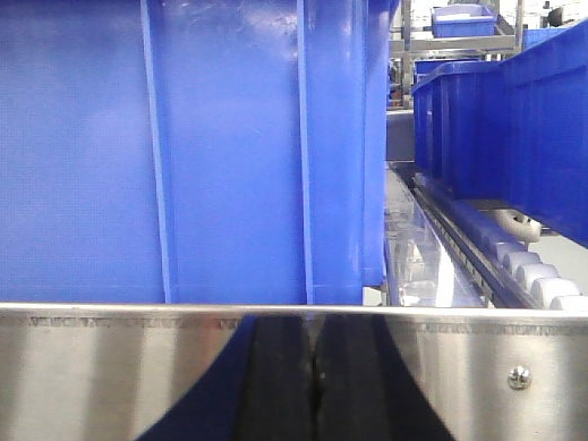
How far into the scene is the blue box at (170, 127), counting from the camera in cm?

24

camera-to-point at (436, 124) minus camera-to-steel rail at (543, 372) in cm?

46

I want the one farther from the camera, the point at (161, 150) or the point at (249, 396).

point at (161, 150)

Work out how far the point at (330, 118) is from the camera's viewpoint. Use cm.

24

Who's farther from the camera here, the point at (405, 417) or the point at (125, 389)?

point at (125, 389)

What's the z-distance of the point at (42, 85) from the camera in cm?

24

